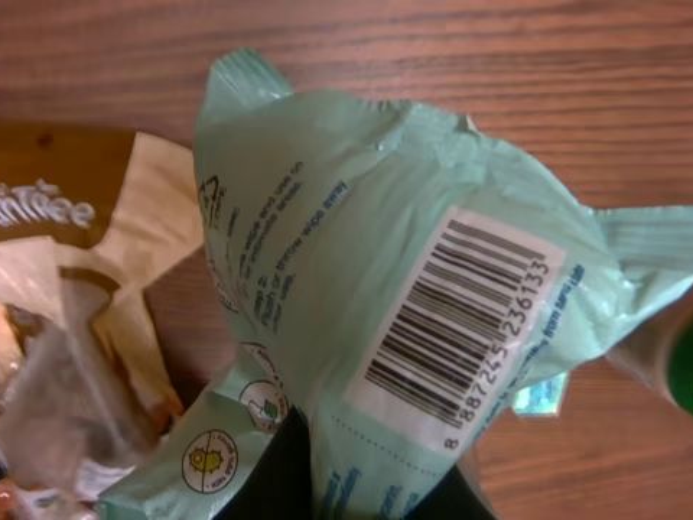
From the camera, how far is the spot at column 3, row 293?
roughly 0.200 metres
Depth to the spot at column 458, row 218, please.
roughly 0.067 metres
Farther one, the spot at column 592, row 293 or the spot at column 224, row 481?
the spot at column 224, row 481
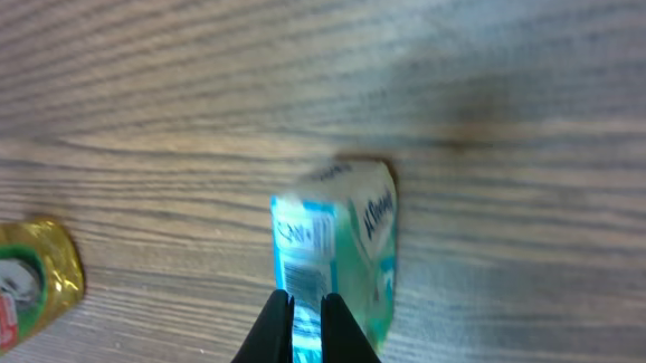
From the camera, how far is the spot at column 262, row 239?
roughly 0.165 metres
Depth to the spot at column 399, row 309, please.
roughly 0.153 metres
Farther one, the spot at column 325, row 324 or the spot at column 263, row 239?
the spot at column 263, row 239
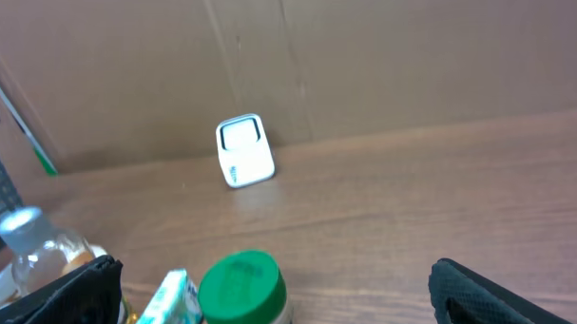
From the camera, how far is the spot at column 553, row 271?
roughly 0.272 metres
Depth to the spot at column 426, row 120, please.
roughly 0.584 metres
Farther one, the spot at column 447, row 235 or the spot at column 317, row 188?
the spot at column 317, row 188
